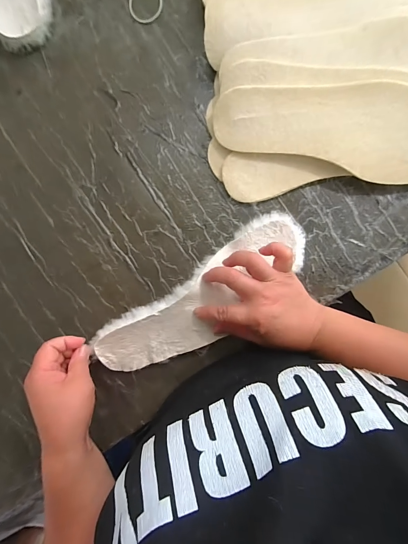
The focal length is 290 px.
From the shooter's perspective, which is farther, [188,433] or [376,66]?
[376,66]

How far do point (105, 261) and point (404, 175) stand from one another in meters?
0.374

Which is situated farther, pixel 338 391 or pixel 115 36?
pixel 115 36

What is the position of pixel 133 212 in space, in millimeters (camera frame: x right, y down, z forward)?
(-91, -76, 387)

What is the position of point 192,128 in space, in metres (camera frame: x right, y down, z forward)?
(-0.014, -0.177, 0.374)

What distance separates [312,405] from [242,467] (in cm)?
6.9

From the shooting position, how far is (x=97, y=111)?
385mm

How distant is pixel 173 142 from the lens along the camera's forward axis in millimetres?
378

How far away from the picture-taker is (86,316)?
15.53 inches

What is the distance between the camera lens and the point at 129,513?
0.698 feet

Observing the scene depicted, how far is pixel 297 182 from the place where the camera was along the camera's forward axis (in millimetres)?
348

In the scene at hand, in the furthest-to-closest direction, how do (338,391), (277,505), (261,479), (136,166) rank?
(136,166), (338,391), (261,479), (277,505)

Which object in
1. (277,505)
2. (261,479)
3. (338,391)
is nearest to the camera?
(277,505)

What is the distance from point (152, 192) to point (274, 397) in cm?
28.3

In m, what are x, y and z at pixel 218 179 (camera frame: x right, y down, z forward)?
(0.020, -0.113, 0.367)

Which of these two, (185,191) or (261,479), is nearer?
(261,479)

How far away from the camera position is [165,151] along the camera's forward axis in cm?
37.9

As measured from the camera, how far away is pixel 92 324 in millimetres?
392

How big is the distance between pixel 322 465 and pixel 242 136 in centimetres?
32.9

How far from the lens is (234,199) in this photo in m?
0.365

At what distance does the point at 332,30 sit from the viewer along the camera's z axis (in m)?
0.316

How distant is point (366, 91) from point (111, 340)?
40.3 cm

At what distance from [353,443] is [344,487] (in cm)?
2.8
